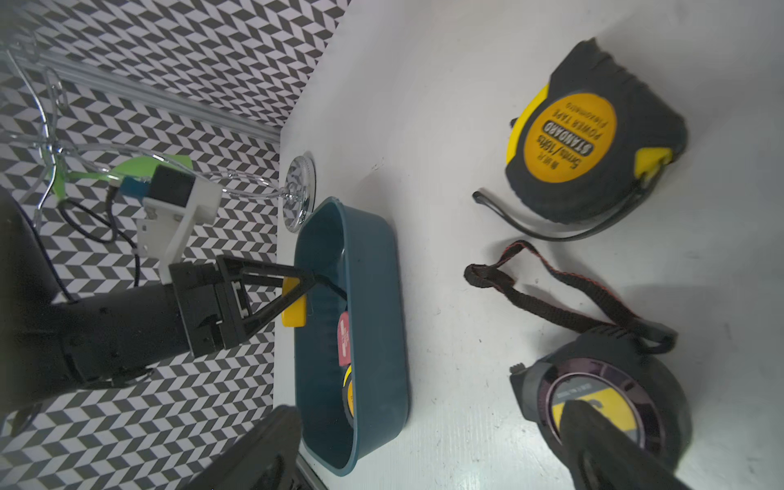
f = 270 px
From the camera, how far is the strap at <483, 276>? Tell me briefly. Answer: It's roughly 17.1 centimetres from the lens.
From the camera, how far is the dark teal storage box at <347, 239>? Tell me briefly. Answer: It's roughly 24.1 centimetres from the lens.
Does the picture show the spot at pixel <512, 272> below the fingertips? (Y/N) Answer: N.
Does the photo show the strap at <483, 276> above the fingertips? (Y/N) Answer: Y.
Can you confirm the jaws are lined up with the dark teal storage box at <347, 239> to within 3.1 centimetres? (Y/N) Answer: N
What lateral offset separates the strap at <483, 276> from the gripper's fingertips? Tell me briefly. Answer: From here, 4.5 centimetres right.
